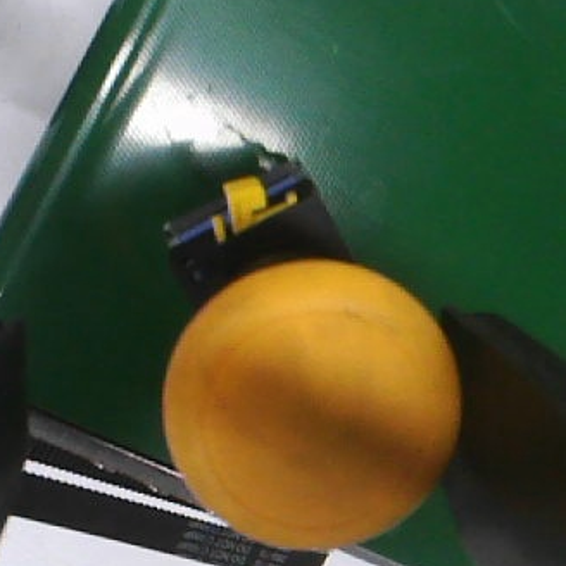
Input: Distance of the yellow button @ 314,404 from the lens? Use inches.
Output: Approx. 4.2 in.
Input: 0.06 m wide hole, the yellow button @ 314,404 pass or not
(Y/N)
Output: Y.
